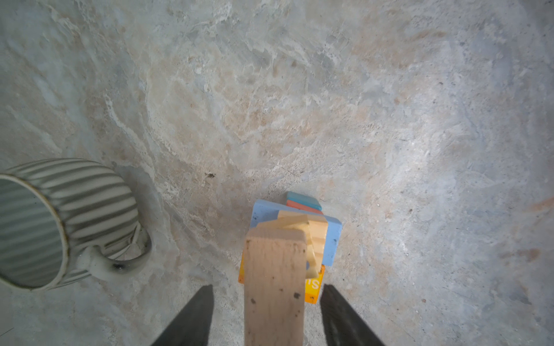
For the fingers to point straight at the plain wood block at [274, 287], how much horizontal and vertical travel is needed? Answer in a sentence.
Lining the jaws up with the plain wood block at [274, 287] requires a translation of 0.4 centimetres right and 0.7 centimetres up.
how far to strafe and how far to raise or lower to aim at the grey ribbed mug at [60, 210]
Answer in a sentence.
To line the gripper up with the grey ribbed mug at [60, 210], it should move 14.4 centimetres left and 1.2 centimetres up.
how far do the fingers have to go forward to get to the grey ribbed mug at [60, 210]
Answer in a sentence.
The approach-axis offset between the TCP and the grey ribbed mug at [60, 210] is 5.5 centimetres.
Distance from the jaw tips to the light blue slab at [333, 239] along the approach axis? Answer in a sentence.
Measured along the approach axis, the fingertips are short of the light blue slab at [333, 239] by 3.8 centimetres.
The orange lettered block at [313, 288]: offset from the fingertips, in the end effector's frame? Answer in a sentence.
Using the gripper's own axes, the move from the fingertips to the orange lettered block at [313, 288] is 3.3 centimetres right, 3.3 centimetres down and 2.8 centimetres forward.
